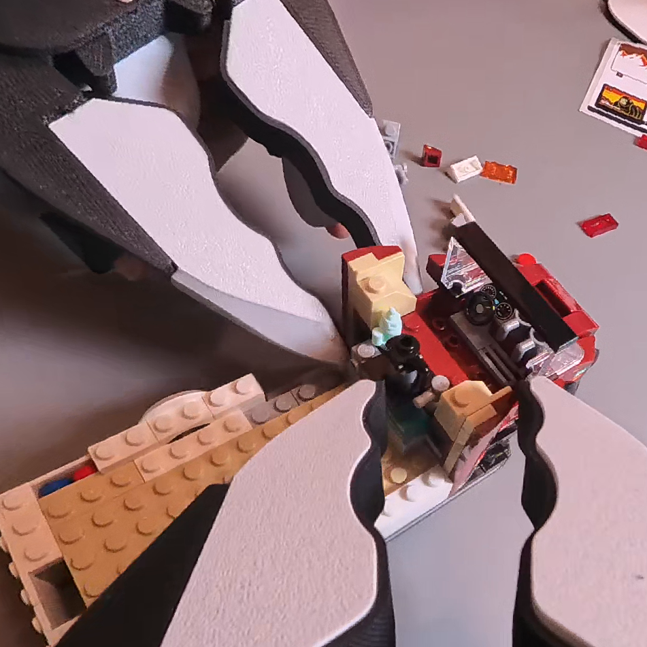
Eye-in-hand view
the point at (73, 259) depth: 9.3 in
the point at (542, 225) depth estimate: 9.8 in
greater camera distance (the point at (313, 381), the point at (62, 565)): the point at (313, 381)
estimated depth of the point at (489, 602): 6.0 in
the point at (330, 126) depth value: 6.9 in
the point at (303, 122) ↔ the point at (73, 259) distance: 4.4 in
the point at (303, 122) distance from lens: 6.8 in
